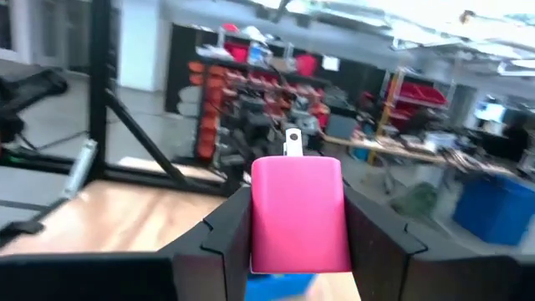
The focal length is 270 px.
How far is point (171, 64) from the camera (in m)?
3.497
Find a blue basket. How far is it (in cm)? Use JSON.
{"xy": [276, 287], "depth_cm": 42.2}
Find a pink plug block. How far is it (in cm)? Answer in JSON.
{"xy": [299, 231], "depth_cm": 8.8}
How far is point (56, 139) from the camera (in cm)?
267.5
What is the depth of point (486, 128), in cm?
364.2
